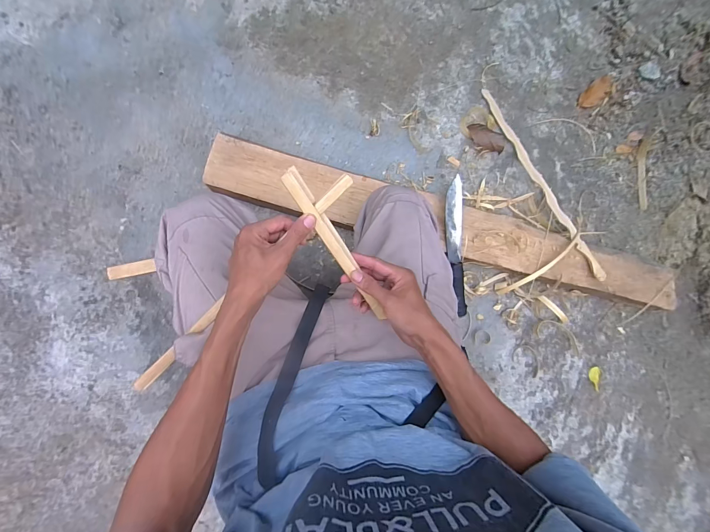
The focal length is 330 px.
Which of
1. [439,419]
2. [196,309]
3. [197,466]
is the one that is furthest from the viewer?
[196,309]

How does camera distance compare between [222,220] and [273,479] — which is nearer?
[273,479]

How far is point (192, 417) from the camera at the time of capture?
32.4 cm

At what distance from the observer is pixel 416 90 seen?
2.599 ft

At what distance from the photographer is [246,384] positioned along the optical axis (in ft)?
1.459

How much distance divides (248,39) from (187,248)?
0.562m

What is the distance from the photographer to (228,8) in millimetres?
745

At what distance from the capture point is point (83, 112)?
694mm

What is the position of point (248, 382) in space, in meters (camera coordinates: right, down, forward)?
(-0.146, 0.160, 0.446)

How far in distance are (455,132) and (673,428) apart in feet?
3.048

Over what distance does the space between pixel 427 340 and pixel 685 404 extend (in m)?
0.908

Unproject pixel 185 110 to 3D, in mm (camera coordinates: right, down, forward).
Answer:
(-377, -346, 725)

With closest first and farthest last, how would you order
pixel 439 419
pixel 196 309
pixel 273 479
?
pixel 273 479, pixel 439 419, pixel 196 309

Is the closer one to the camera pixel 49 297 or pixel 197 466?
pixel 197 466

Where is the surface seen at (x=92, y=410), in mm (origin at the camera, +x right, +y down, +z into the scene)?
(-541, 298, 671)

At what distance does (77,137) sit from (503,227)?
3.135 feet

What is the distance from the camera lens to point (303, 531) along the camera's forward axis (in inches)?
9.31

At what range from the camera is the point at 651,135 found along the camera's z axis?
2.800ft

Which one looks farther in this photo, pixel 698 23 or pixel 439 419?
pixel 698 23

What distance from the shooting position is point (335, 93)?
2.519 ft

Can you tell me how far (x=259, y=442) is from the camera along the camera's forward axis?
1.253 ft

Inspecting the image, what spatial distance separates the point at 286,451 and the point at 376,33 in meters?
0.888

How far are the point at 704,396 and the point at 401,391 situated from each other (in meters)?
0.969
